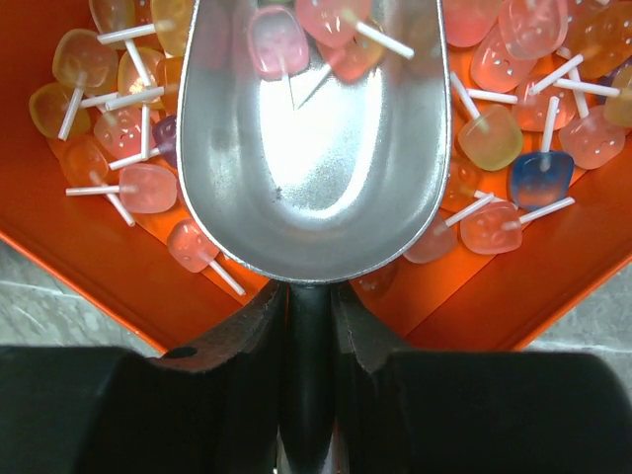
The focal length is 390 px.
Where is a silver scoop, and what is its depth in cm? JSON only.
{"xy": [317, 193], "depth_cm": 13.5}
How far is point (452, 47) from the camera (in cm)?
13.8
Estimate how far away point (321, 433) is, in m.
0.111
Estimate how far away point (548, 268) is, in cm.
12.9
